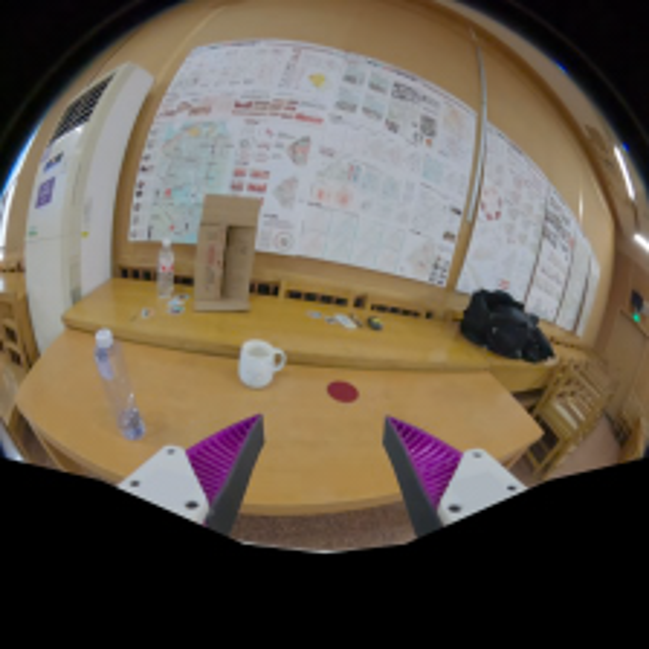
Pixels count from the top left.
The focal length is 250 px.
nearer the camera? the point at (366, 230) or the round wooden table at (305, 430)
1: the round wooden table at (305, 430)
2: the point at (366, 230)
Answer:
1
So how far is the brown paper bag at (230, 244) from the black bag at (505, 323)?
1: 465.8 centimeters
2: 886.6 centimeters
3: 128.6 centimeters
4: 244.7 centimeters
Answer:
3
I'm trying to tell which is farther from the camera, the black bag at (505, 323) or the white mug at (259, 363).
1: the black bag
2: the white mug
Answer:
1
